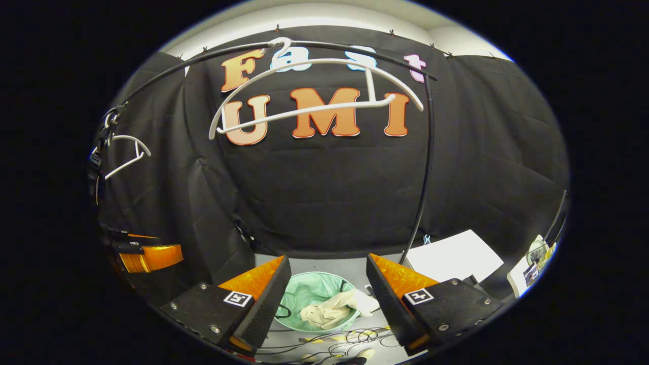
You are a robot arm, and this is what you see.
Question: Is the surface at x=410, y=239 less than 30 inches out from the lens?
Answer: yes

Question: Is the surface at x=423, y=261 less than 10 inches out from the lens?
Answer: no

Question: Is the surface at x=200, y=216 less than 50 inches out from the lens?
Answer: yes

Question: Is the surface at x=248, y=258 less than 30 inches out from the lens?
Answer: no

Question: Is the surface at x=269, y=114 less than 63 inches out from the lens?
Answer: yes

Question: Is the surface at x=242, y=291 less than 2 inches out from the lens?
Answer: no

